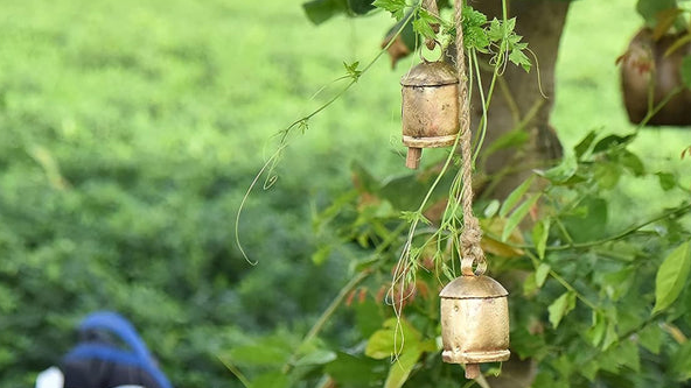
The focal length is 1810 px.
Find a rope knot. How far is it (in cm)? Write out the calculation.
Location: (472, 249)
Endpoints: (472, 218), (474, 274)
Span in pixels = sqrt((474 - 472)^2 + (274 - 218)^2) = 56 px
Actual span: about 5.9 cm
Depth = focal length * actual span / span in pixels = 1810 * 5.9 / 56 = 190.7 cm
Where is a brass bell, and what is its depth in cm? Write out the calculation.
Location: (428, 108)
Endpoints: (418, 167), (435, 62)
Span in pixels = sqrt((435 - 418)^2 + (167 - 62)^2) = 106 px
Actual span: about 11.0 cm
Depth = focal length * actual span / span in pixels = 1810 * 11.0 / 106 = 187.8 cm
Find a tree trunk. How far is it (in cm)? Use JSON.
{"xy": [528, 91], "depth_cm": 280.3}
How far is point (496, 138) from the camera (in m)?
2.803
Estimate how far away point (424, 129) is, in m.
1.858
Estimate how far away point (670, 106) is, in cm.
302.8
